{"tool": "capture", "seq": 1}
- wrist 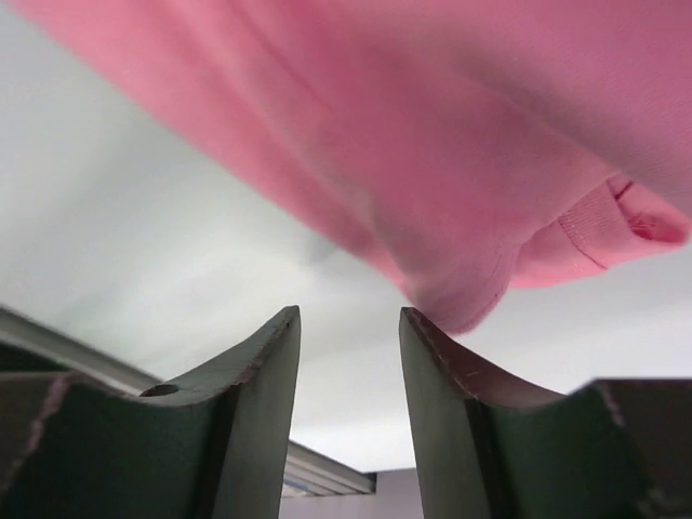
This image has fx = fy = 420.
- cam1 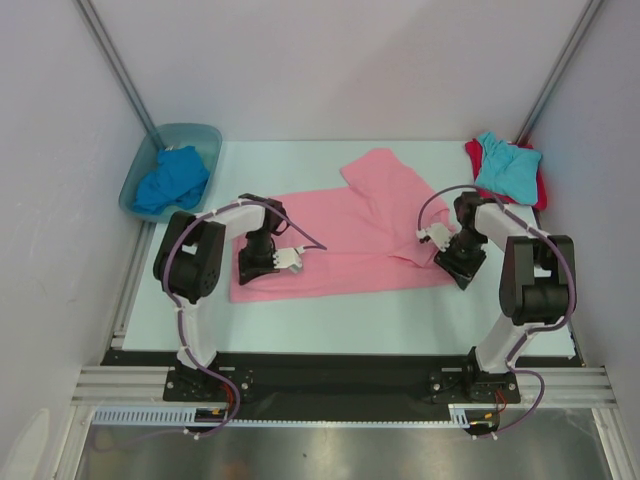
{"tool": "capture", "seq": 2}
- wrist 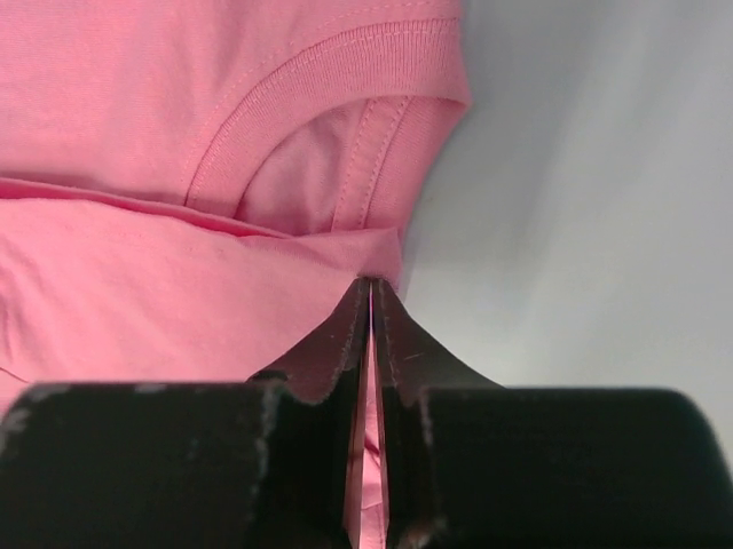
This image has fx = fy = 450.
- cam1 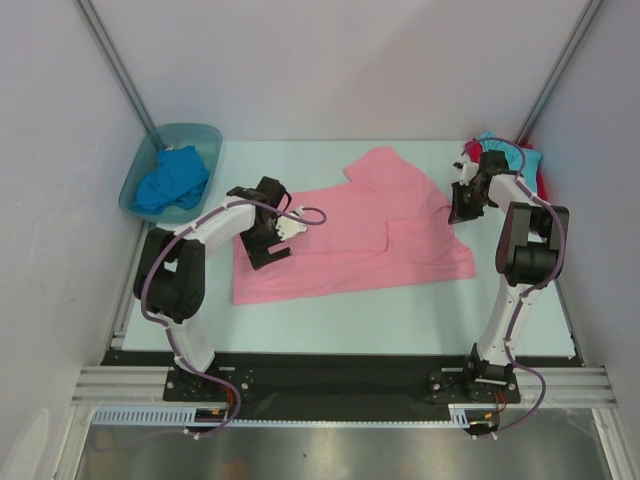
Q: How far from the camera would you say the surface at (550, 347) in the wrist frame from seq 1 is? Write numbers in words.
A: Eighteen centimetres
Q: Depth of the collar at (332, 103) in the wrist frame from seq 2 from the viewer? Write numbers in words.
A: Fourteen centimetres
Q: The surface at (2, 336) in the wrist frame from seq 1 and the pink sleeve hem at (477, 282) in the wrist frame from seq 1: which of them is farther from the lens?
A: The surface at (2, 336) in the wrist frame from seq 1
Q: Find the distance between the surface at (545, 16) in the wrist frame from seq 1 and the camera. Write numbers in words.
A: Eight centimetres
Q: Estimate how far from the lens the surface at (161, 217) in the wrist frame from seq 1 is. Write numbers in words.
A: Fifteen centimetres
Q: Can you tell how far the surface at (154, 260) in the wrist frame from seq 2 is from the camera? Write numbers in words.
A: Eighteen centimetres
